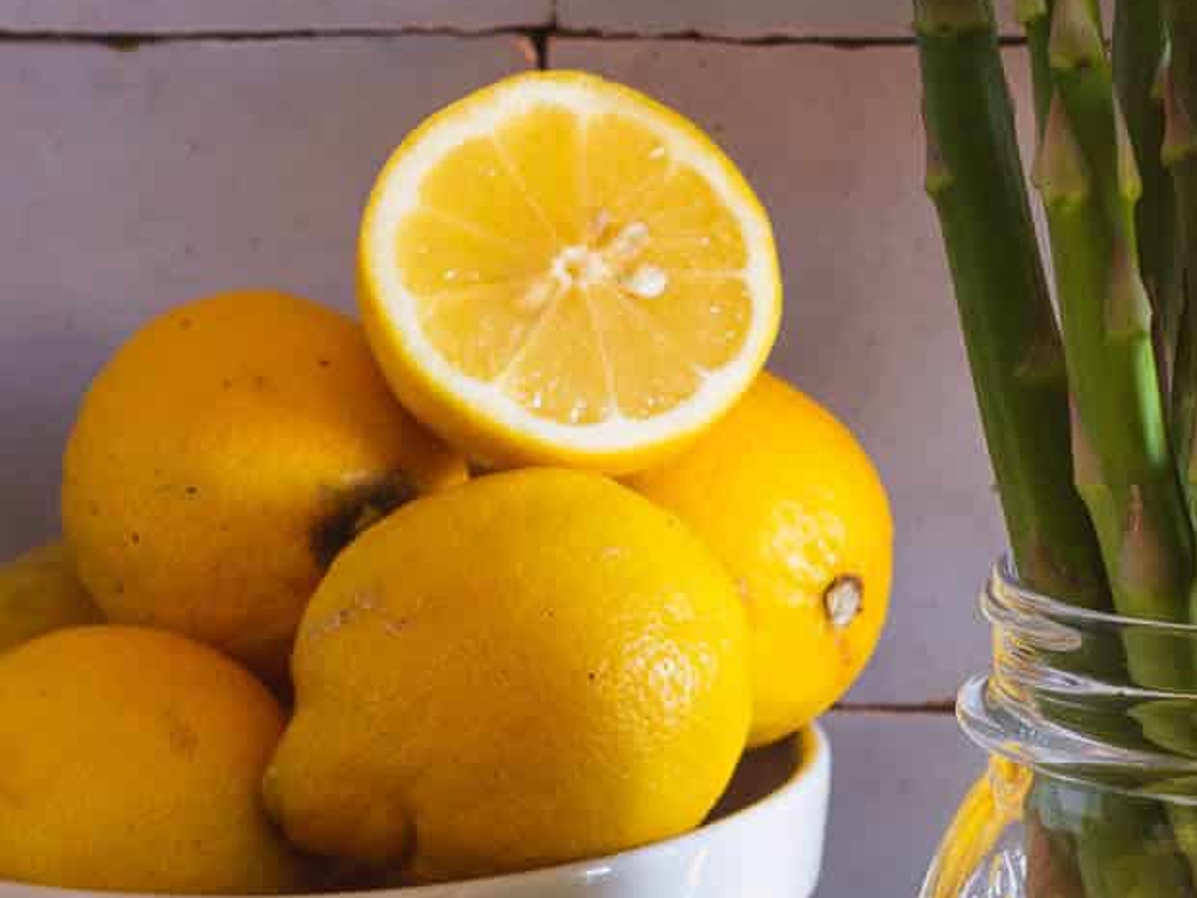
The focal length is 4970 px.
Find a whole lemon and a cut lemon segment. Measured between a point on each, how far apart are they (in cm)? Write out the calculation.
Whole lemon: pixel (514, 684), depth: about 65.9 cm
Cut lemon segment: pixel (566, 277), depth: about 69.5 cm
Difference in the image plane: about 5.8 cm
Depth difference = 69.5 - 65.9 = 3.6 cm
Distance = sqrt(difference in the image plane^2 + depth difference^2) = sqrt(5.8^2 + 3.6^2) = 6.8 cm
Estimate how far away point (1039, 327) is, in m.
0.605
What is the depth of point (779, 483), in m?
0.709
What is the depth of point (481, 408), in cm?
68.6
